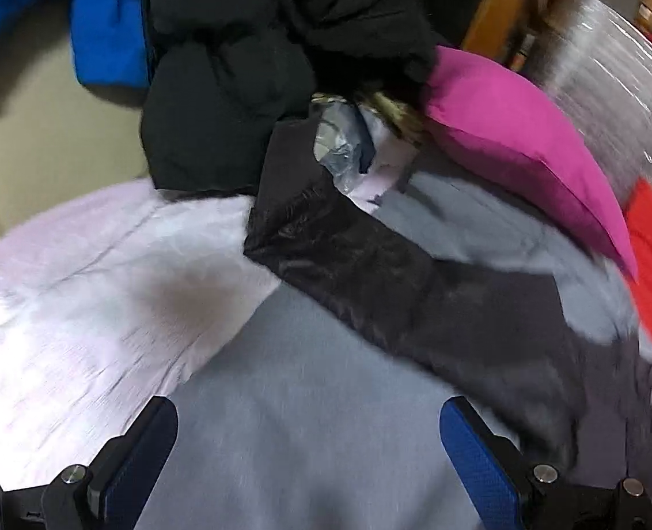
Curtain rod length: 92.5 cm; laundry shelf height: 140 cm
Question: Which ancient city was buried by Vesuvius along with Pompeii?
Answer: Herculaneum was buried along with Pompeii in AD 79.

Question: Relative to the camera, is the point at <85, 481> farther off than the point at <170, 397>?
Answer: No

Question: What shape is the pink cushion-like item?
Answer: It is a plump, elongated shape with a pointed corner.

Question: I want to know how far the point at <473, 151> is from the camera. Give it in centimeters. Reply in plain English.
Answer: Along the camera's viewing axis, the point at <473, 151> is 32.8 cm out.

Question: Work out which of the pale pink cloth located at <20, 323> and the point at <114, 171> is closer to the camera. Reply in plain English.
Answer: Of the pale pink cloth located at <20, 323> and the point at <114, 171>, the shallower in depth is the pale pink cloth located at <20, 323>.

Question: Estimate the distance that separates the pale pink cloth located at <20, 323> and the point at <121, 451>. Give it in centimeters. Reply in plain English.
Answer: Straight-line distance, the pale pink cloth located at <20, 323> to the point at <121, 451>: 18.6 cm.

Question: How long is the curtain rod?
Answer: The curtain rod is 92.5 cm long.

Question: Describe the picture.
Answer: Two gripper fingers reach over a spread of grey, white and black fabrics, with a bright pink cushion-like item and some clear plastic among them.

